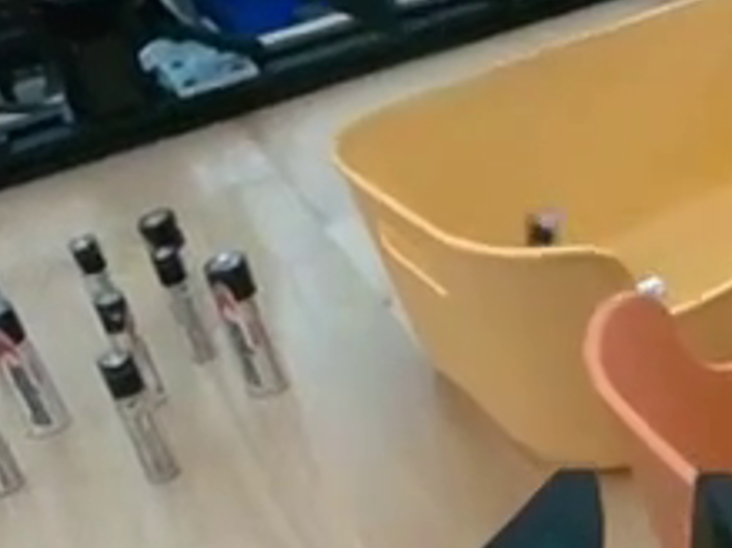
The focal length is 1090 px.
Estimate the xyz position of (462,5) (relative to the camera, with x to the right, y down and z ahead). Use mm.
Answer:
(66, -174, 710)

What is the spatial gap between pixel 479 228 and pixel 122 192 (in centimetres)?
28.3

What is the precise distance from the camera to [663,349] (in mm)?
222

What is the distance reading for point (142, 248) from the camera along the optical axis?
527 millimetres

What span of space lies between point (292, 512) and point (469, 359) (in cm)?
6.8

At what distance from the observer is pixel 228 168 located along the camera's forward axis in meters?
0.600

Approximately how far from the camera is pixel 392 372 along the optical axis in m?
0.370

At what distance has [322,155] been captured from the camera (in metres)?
0.582

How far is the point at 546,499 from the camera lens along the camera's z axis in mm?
95

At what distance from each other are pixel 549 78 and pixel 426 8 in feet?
1.188

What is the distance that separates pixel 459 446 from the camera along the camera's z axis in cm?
32.0

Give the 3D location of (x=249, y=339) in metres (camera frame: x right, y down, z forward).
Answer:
(-0.036, 0.022, 0.368)

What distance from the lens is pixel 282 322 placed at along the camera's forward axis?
42.4 cm

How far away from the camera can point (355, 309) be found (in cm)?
41.7

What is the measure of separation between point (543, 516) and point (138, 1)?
603 millimetres

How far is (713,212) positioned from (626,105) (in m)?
0.054

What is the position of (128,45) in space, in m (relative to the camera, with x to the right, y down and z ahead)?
(-0.131, -0.131, 0.658)
